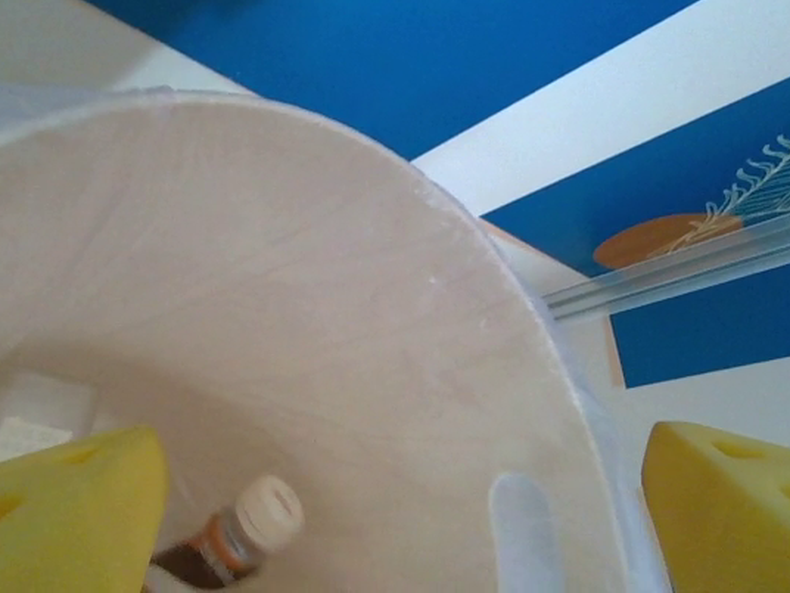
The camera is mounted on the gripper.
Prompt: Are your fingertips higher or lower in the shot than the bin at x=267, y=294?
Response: In the shot, the fingertips appear lower than the bin at x=267, y=294.

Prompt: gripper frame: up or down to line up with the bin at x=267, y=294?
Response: You'd move down.

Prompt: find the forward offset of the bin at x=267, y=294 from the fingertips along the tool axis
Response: 156mm more.

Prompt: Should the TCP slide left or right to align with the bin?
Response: Going by the photo, left.

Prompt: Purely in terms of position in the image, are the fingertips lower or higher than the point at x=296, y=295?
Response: In the image, the fingertips appear lower than the point at x=296, y=295.

